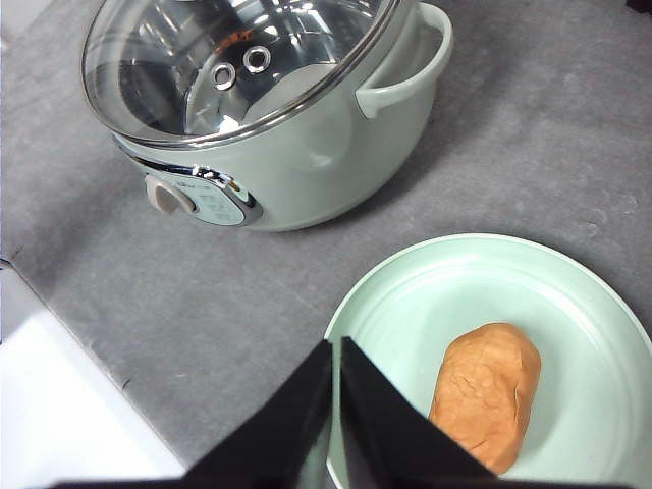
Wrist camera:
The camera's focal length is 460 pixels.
> Estimate how far from the lens the surface at (416, 161) is. Answer in a sentence.
In this image, the depth of the surface at (416, 161) is roughly 37.9 centimeters.
> How far from the camera would you say the surface at (465, 221) is? Answer in a sentence.
The camera is separated from the surface at (465, 221) by 34.6 centimeters.
> Who is nearer to the camera, the surface at (453, 378) or the surface at (632, 105)? Answer in a sentence.
Of the surface at (453, 378) and the surface at (632, 105), the lower depth value goes to the surface at (453, 378).
> Give me the depth of the surface at (532, 241). Answer in a sentence.
Seen from the camera, the surface at (532, 241) lies at a depth of 32.4 centimeters.
> Distance, the surface at (453, 378) to the surface at (416, 161)? Answer in a sentence.
The distance from the surface at (453, 378) to the surface at (416, 161) is 19.1 centimeters.
